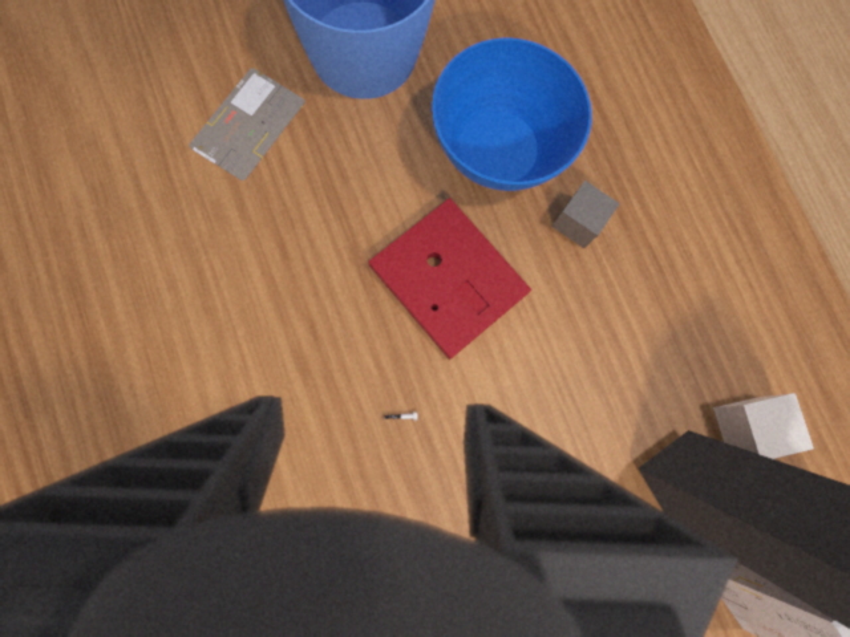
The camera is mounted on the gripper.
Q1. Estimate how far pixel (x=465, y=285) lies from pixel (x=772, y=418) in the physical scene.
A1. approx. 23.7 cm

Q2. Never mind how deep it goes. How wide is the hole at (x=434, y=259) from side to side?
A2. approx. 1.2 cm

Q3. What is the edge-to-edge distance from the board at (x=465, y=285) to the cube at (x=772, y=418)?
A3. approx. 16.7 cm

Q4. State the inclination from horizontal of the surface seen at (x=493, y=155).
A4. approx. 0°

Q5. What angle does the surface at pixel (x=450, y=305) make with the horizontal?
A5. approx. 0°

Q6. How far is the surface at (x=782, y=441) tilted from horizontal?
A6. approx. 0°

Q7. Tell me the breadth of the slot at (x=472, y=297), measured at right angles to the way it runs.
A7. approx. 1.2 cm

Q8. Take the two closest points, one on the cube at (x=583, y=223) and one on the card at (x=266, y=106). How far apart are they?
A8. approx. 22.6 cm

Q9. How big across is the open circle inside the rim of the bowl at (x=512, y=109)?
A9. approx. 11.2 cm

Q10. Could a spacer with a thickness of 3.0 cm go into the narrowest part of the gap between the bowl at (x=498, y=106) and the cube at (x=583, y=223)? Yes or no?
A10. no

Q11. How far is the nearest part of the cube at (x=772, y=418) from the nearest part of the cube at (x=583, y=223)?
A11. approx. 15.8 cm

